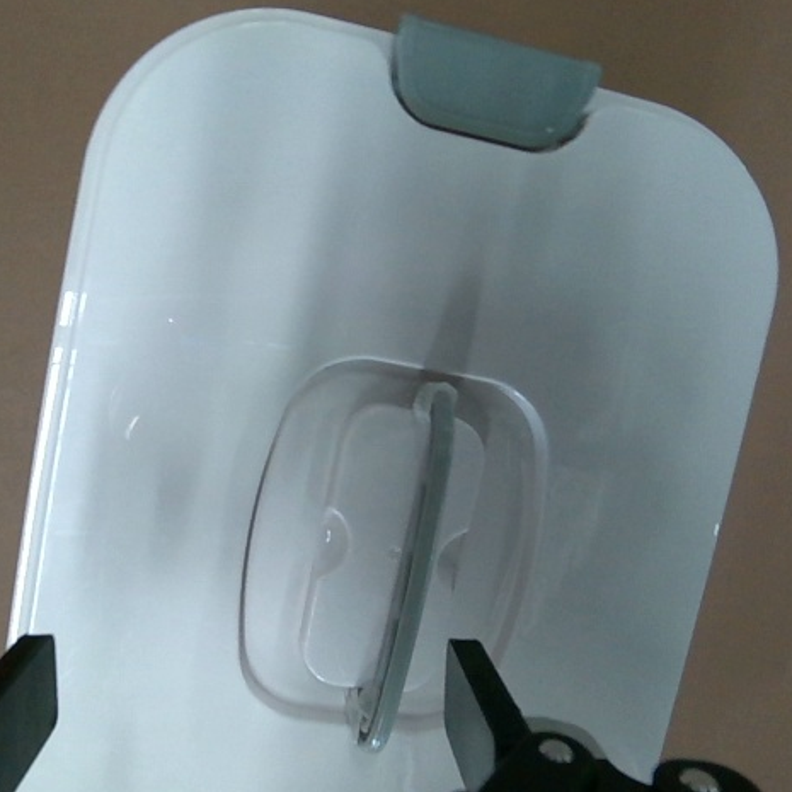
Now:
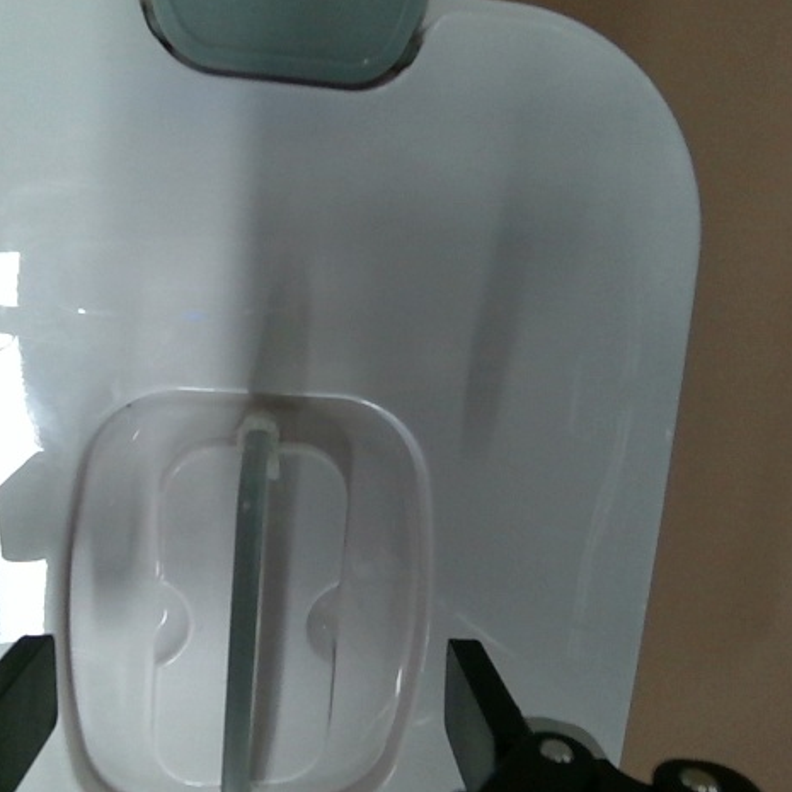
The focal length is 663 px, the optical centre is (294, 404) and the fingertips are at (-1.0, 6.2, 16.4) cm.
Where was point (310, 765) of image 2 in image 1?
[424, 680]
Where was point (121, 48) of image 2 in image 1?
[370, 102]
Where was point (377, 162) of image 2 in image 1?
[541, 208]
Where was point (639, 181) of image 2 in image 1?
[734, 247]
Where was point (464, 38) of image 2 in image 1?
[616, 125]
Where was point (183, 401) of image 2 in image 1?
[371, 368]
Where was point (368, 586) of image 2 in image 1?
[487, 538]
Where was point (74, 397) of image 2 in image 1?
[290, 356]
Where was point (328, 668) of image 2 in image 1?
[449, 603]
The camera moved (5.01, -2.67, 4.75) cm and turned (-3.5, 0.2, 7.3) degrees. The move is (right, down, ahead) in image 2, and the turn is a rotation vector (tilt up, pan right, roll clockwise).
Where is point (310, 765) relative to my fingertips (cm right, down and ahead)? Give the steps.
Match in image 1: (424, 680)
Lens distortion: small
Corrected for the turn = (424, 680) rotated by (3.5, -0.2, -7.3) degrees = (449, 616)
Shift in y = 616 - 765 = -149 px
Pixels from centre = 616 - 404 = 212 px
Depth = (focal length * move down - pixels from centre * move ahead) / shift = (663 * (-2.67) - 212 * 4.75) / (-149) = (-1770.21 - 1007) / (-149) = -2777.21 / (-149) = 18.6 cm
Right of the camera = (x - centre x) * depth / focal length = (310 - 294) * 18.6 / 663 = 0.4 cm
Down from the camera = (y - centre y) * depth / focal length = (765 - 404) * 18.6 / 663 = 10.1 cm
From the fingertips = (right, down, depth) - fingertips = (0.4, 10.1, 18.6) - (-1.0, 6.2, 16.4) = (1.4, 3.9, 2.2) cm
Would closing now pinch that exact spot? no
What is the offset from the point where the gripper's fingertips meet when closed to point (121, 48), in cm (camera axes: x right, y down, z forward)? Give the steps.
Match in image 1: (370, 102)
Lens distortion: small
Corrected for the turn = (370, 102) rotated by (3.5, -0.2, -7.3) degrees = (327, 44)
Shift in x = 327 - 121 = 206 px
Pixels from centre = 327 - 294 = 33 px
Depth = (focal length * move right - pixels from centre * move ahead) / shift = (663 * 5.01 - 33 * 4.75) / 206 = (3321.63 - 156.75) / 206 = 3164.88 / 206 = 15.4 cm
Right of the camera = (x - centre x) * depth / focal length = (121 - 294) * 15.4 / 663 = -4.0 cm
Down from the camera = (y - centre y) * depth / focal length = (48 - 404) * 15.4 / 663 = -8.3 cm
From the fingertips = (right, down, depth) - fingertips = (-4.0, -8.3, 15.4) - (-1.0, 6.2, 16.4) = (-3.0, -14.5, -1.0) cm
Would closing now pinch that exact spot? no
